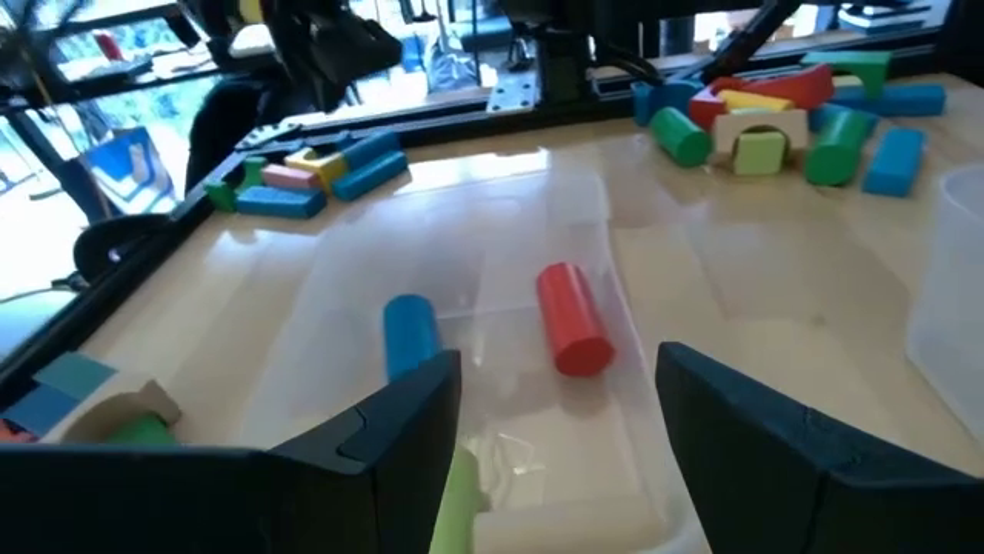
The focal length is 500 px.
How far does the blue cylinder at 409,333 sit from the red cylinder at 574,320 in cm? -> 8.3
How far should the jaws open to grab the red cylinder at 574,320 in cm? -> 2.7
